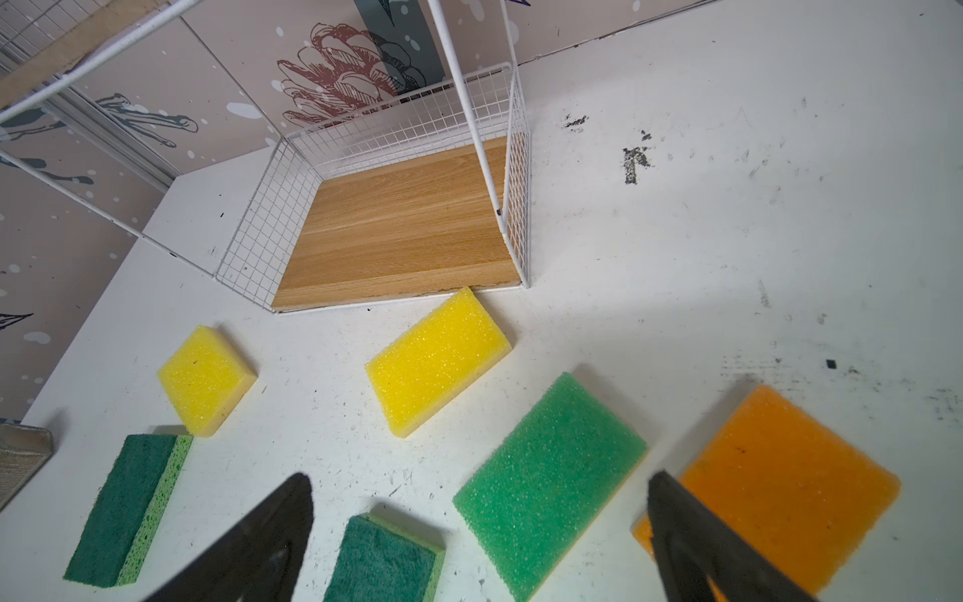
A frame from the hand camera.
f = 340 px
Would a leftward swipe starting at the light green sponge near (547, 484), as seen by the camera, head toward the orange sponge near (781, 484)? no
If the right side of the image is trimmed away right up to the gripper, is the light green sponge near (547, 484) removed? yes
Sweeping right in the camera image, does the gripper travel toward or away from the orange sponge near (781, 484)? toward
